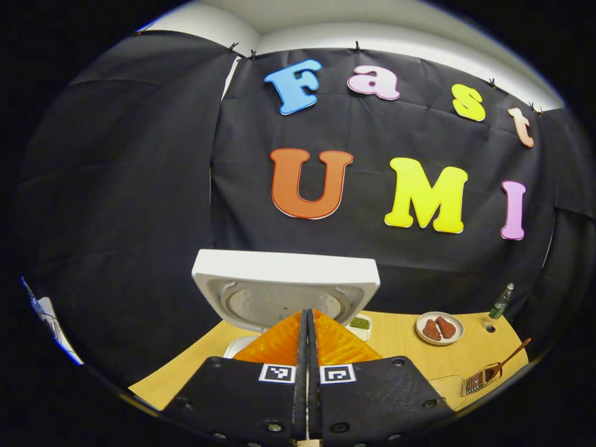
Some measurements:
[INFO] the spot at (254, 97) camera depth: 0.711 m
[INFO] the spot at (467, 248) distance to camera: 0.582 m
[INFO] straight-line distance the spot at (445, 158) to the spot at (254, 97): 0.862 m
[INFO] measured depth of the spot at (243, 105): 0.717 m
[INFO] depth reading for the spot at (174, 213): 0.638 m
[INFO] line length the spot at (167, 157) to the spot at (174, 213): 0.237 m
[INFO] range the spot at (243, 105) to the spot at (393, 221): 0.849 m
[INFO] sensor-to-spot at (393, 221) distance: 0.672 m
